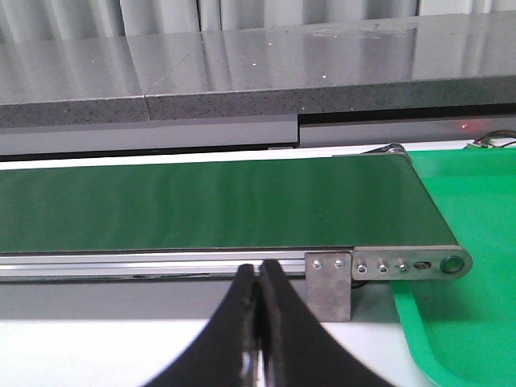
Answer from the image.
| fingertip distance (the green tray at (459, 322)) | 0.254 m |
